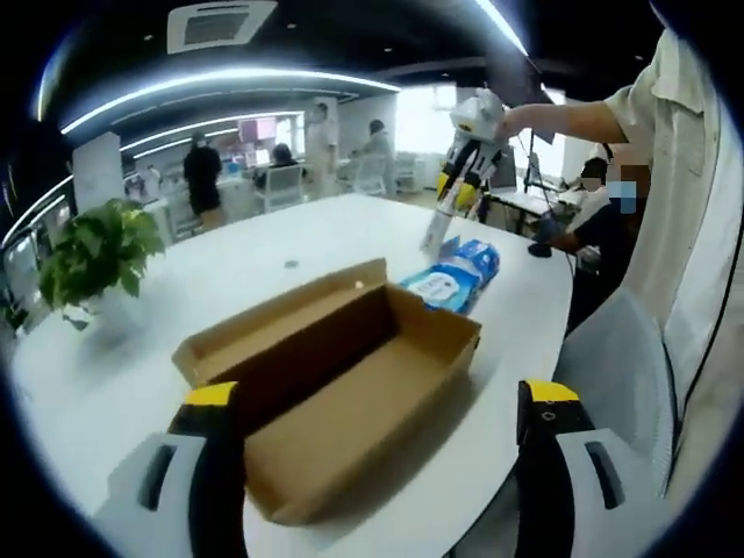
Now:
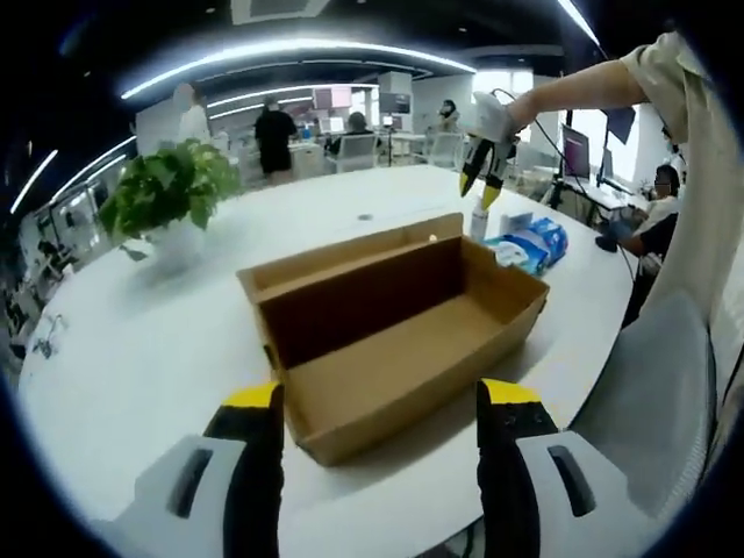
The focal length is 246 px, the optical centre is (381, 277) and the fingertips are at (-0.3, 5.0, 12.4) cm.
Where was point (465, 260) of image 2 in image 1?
[393, 307]
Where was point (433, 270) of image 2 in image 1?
[364, 318]
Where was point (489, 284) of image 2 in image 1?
[422, 326]
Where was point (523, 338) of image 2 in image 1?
[465, 371]
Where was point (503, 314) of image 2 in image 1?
[444, 353]
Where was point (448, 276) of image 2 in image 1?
[379, 321]
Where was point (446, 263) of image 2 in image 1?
[376, 310]
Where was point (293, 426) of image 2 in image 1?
[259, 501]
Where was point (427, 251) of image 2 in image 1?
[355, 304]
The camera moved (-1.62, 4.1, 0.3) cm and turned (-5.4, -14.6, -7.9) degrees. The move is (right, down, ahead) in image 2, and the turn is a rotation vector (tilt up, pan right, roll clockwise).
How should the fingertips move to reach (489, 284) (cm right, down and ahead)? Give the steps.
In image 1: (422, 326)
Lens distortion: small
With the camera's turn undone = (422, 326) rotated by (5.4, 14.6, 7.9) degrees = (483, 315)
Disparity in y = 315 − 284 = 31 px
Pixels from centre = 315 − 277 = 38 px
Depth = (focal length × move down − pixels from centre × move ahead) / disparity = (246 × 4.1 − 38 × 0.3) / 31 = (1008.6 − 11.4) / 31 = 997.2 / 31 = 32.2 cm
Right of the camera ≈ 15.3 cm
Down from the camera ≈ 1.0 cm
From the fingertips = (right, down, depth) − fingertips = (15.3, 1.0, 32.2) − (-0.3, 5.0, 12.4) = (15.6, -4.0, 19.8) cm
Would the fingertips close on that exact spot? no
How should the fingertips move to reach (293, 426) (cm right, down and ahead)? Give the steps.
In image 1: (259, 501)
Lens distortion: too large to triangulate
Depth by eye ≈ 13.4 cm
Right of the camera ≈ -5.8 cm
Down from the camera ≈ 9.9 cm
From the fingertips = (right, down, depth) − fingertips = (-5.8, 9.9, 13.4) − (-0.3, 5.0, 12.4) = (-5.5, 4.9, 1.0) cm
Would the fingertips close on that exact spot? no
